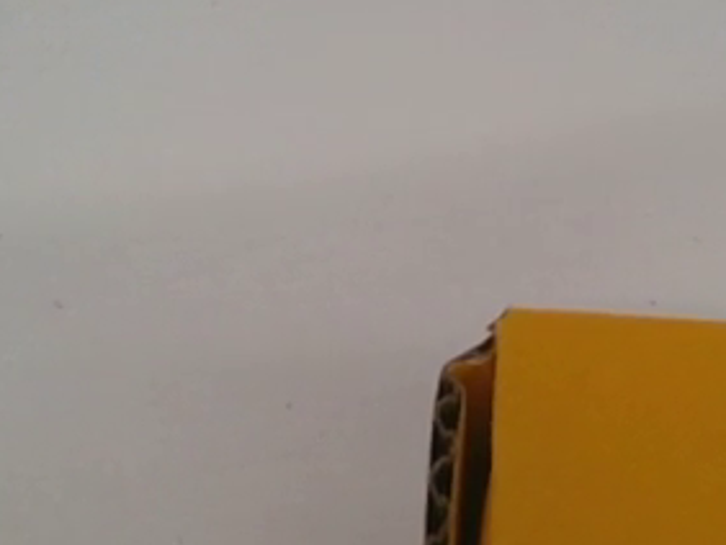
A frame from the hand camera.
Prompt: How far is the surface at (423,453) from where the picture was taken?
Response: ~170 mm

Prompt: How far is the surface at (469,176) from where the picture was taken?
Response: ~213 mm

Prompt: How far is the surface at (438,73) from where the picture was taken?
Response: ~236 mm

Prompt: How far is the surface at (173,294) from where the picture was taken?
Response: ~196 mm

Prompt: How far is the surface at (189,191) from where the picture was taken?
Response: ~214 mm

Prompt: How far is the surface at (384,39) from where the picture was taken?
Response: ~244 mm

